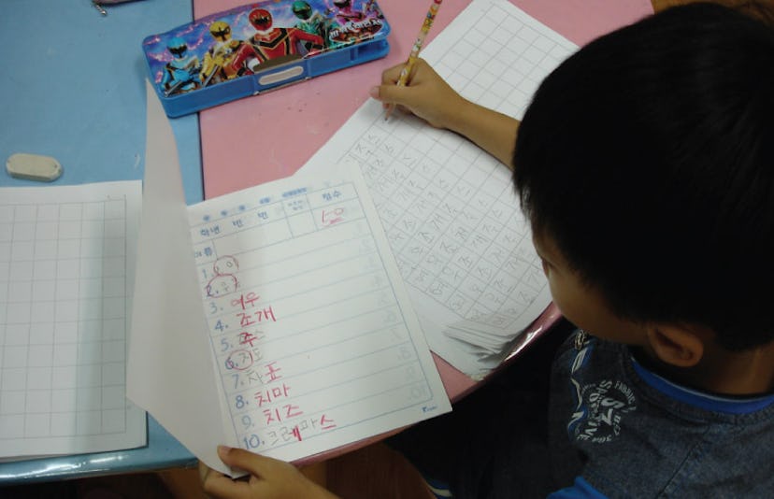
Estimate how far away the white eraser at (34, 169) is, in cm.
69.1
